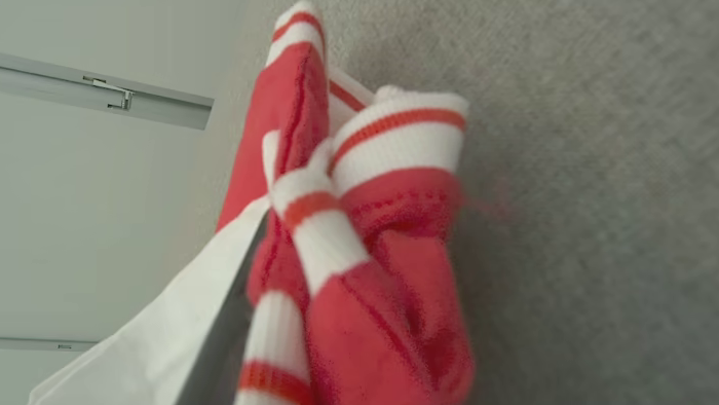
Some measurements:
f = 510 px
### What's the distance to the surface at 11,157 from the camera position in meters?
0.701 m

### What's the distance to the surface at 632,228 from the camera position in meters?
0.083 m

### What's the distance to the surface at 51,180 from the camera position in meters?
0.759 m

